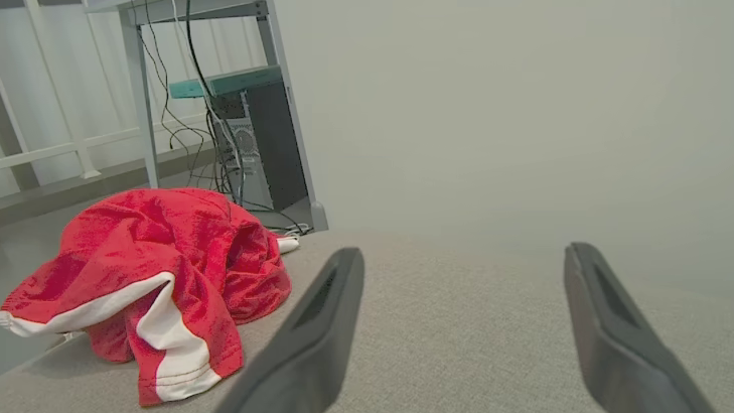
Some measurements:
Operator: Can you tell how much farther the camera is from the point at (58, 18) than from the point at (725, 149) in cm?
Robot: roughly 195.5cm
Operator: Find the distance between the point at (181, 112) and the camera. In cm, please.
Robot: roughly 303.4cm
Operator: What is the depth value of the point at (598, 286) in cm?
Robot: roughly 8.4cm
